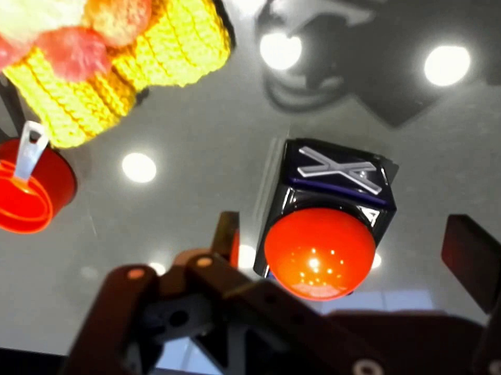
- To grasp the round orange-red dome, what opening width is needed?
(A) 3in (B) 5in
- (A) 3in
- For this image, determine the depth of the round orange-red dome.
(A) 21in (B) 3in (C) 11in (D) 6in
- (C) 11in
